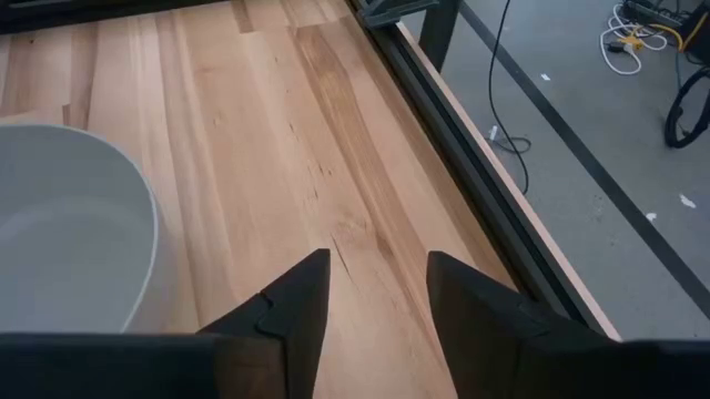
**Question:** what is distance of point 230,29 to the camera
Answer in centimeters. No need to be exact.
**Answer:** 34

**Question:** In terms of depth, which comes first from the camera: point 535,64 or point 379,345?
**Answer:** point 379,345

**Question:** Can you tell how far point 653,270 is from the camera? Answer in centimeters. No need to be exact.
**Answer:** 107

